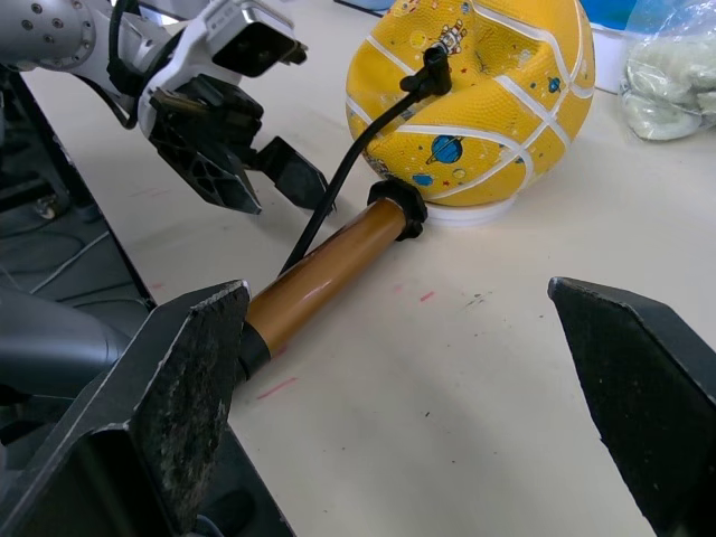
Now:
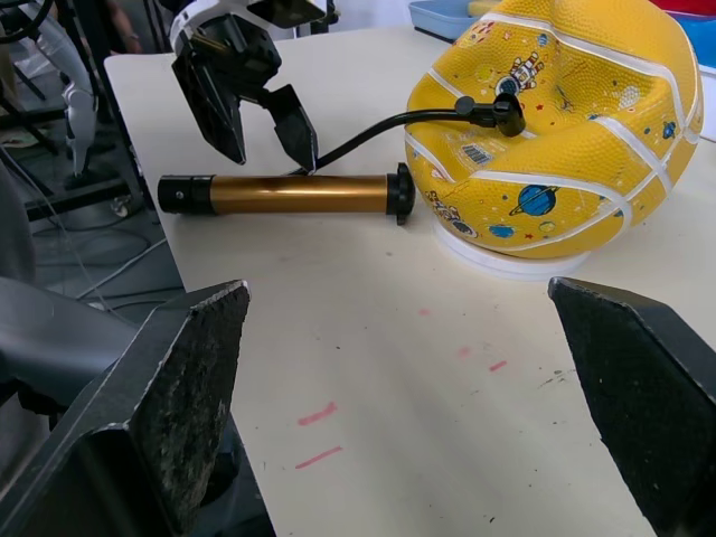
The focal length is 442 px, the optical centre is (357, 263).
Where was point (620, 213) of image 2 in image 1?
[520, 160]
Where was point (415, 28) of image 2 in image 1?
[335, 1]
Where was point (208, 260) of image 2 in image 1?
[156, 234]
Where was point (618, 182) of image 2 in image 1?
[513, 132]
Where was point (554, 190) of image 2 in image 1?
[460, 140]
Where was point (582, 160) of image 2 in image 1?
[480, 112]
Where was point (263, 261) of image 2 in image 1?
[209, 230]
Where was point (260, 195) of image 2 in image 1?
hidden
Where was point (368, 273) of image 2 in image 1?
hidden
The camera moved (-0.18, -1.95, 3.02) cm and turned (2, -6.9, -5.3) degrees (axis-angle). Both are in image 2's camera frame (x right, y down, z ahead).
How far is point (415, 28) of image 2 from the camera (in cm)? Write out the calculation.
Match in image 1: (335, 1)
Lens distortion: small
With the camera's turn undone = (335, 1) rotated by (-2, 6.9, 5.3) degrees = (411, 22)
Parallax in y = 22 − 28 = -6 px, too small to triangulate
Depth ≈ 83.0 cm
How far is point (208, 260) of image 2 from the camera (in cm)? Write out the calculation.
Match in image 1: (156, 234)
Lens distortion: small
With the camera's turn undone = (156, 234) rotated by (-2, 6.9, 5.3) degrees = (220, 235)
Parallax in y = 235 − 260 = -25 px
Pixels from centre = 235 − 263 = -28 px
Depth = (focal length × move down − pixels from centre × move ahead) ÷ parallax = (442 × (-1.95) − (-28) × 3.02) ÷ (-25) = (-861.9 − (-84.56)) ÷ (-25) = -777.34 ÷ (-25) = 31.1 cm
